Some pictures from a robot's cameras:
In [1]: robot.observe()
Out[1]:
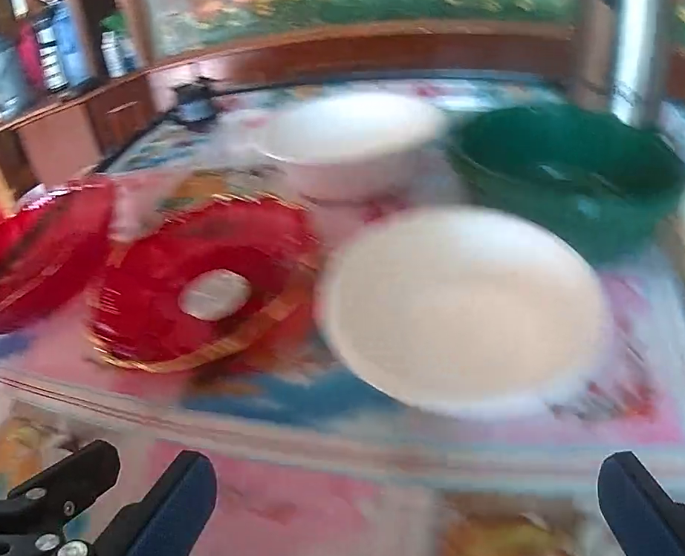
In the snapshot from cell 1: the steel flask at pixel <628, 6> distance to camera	32 cm
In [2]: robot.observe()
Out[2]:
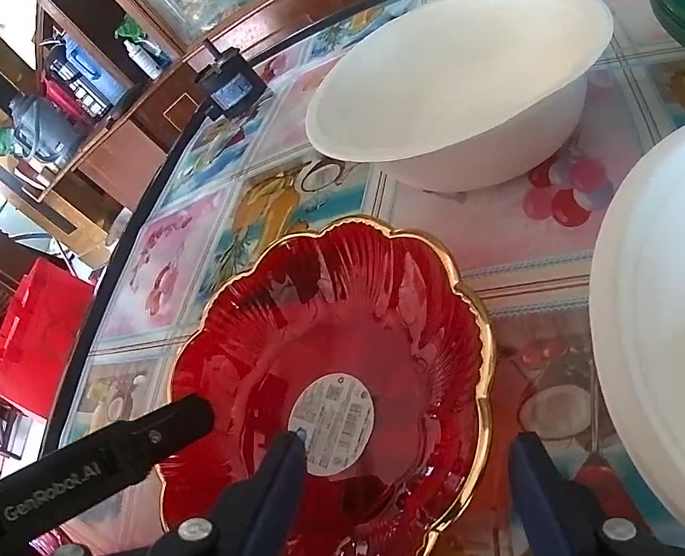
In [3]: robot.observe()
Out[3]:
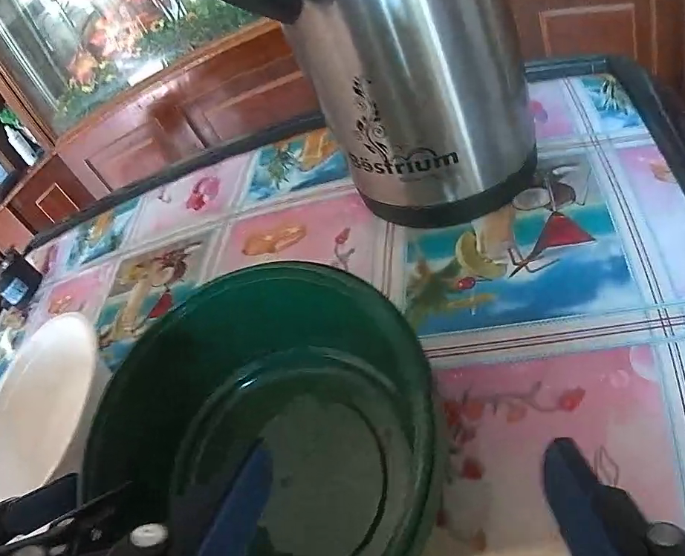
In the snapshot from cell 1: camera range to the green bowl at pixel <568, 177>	35 cm
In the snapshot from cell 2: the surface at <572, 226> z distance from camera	16 cm
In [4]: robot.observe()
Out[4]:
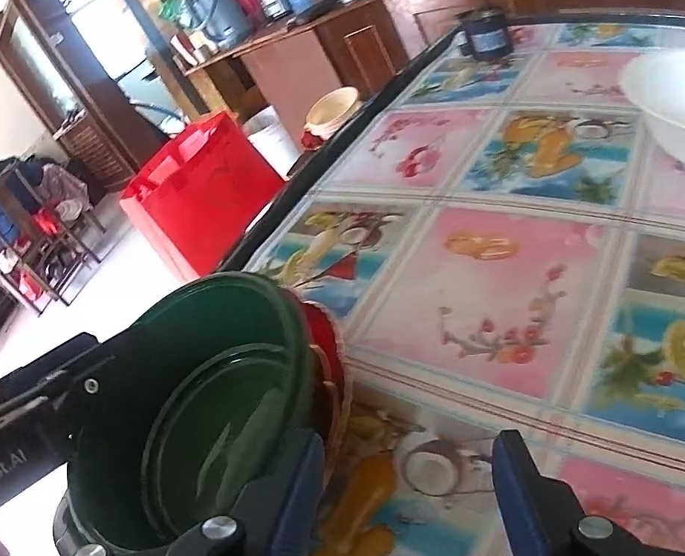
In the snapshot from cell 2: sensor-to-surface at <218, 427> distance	20 cm
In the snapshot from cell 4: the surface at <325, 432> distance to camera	19 cm
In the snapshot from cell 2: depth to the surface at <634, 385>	8 cm
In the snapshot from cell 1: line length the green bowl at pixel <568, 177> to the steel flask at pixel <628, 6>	20 cm
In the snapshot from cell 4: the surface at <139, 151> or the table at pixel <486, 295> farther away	The surface at <139, 151>
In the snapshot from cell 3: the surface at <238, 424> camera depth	24 cm
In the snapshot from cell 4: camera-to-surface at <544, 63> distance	44 cm
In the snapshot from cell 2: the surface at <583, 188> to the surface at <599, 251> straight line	8 cm
